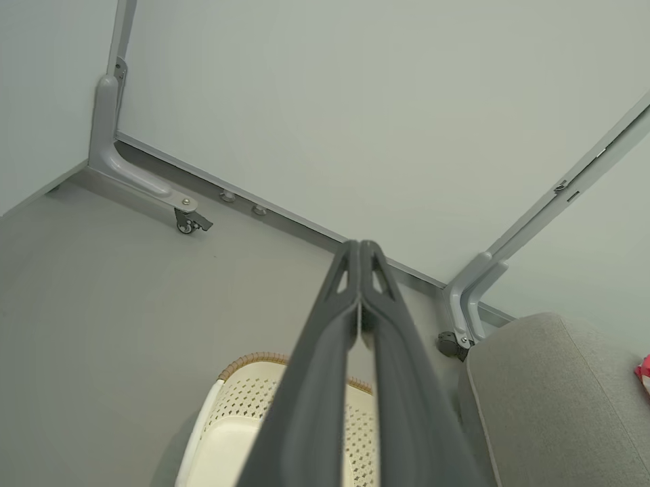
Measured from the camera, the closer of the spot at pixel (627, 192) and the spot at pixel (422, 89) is the spot at pixel (422, 89).
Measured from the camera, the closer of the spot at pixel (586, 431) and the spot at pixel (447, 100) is the spot at pixel (586, 431).
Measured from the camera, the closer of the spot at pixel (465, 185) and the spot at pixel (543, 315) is the spot at pixel (543, 315).
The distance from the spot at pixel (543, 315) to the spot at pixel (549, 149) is 373 mm.
